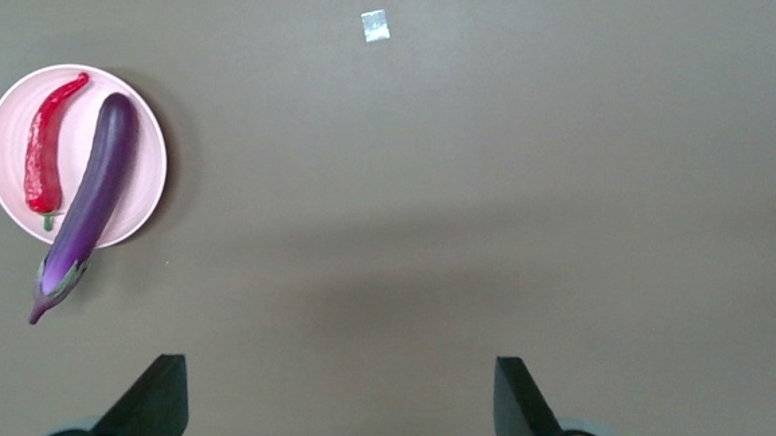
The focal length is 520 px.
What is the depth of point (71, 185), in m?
0.58
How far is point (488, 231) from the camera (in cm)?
56.4
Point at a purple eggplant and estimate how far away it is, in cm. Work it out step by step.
Pixel: (113, 148)
Endpoints: (51, 306), (129, 102)
Size in pixels = √((129 − 51)² + (306 − 102)²) = 218 px
Actual size ≈ 22.8 cm
Distance from the camera = focal length × actual size ÷ size in pixels = 520 × 22.8 ÷ 218 = 54.4 cm
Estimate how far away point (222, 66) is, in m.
0.55
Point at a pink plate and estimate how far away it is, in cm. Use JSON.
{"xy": [6, 137], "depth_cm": 56.1}
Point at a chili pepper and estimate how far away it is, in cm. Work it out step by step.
Pixel: (42, 185)
Endpoints: (35, 211), (63, 85)
Size in pixels = √((63 − 35)² + (211 − 85)²) = 129 px
Actual size ≈ 14.2 cm
Distance from the camera = focal length × actual size ÷ size in pixels = 520 × 14.2 ÷ 129 = 57.2 cm
